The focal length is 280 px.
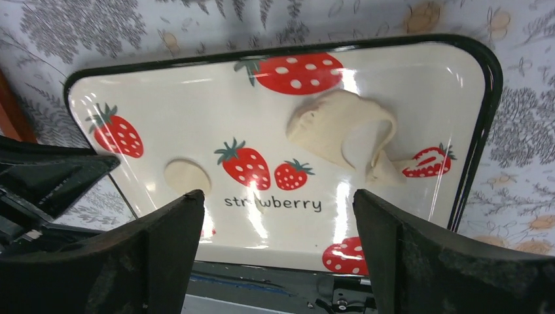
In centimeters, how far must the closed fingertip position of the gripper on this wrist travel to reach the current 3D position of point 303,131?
10.5

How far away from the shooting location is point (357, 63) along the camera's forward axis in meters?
0.201

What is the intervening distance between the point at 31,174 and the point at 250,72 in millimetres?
217

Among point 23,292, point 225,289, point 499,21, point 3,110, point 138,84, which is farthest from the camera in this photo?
point 225,289

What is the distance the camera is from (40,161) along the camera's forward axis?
0.819 feet

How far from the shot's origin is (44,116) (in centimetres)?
30.1

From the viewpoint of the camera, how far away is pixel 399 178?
0.829 feet

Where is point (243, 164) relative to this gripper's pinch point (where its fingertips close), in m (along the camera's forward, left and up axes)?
(0.131, 0.036, 0.014)

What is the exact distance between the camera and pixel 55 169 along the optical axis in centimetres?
26.3

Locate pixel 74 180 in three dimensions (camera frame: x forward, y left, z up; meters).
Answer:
(0.279, 0.204, -0.020)

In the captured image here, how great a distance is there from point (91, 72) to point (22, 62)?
0.247 feet

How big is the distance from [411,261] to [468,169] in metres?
0.191

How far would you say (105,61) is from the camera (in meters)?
0.244

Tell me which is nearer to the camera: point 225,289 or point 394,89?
point 394,89

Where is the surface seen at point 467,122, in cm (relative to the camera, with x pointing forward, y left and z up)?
(21.0, -14.1, 2.8)

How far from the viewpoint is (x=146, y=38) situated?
22.4cm

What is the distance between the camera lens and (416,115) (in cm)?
21.5

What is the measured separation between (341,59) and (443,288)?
0.553 feet

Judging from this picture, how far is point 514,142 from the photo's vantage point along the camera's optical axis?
0.704 feet

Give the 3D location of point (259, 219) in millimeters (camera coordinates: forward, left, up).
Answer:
(326, 24, -68)

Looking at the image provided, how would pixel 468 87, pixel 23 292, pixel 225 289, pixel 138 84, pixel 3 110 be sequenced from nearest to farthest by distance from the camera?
pixel 23 292 → pixel 468 87 → pixel 138 84 → pixel 3 110 → pixel 225 289

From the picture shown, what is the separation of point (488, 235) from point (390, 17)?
0.233 metres

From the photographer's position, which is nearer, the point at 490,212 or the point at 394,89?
the point at 394,89

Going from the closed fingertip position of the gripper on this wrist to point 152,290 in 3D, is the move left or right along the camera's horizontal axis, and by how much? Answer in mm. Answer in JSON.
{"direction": "left", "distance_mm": 40}

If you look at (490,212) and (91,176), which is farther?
(91,176)

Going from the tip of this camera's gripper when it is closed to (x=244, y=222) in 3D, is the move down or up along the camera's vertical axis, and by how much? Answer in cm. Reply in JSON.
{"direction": "down", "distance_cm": 5.6}

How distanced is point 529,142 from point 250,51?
0.730ft
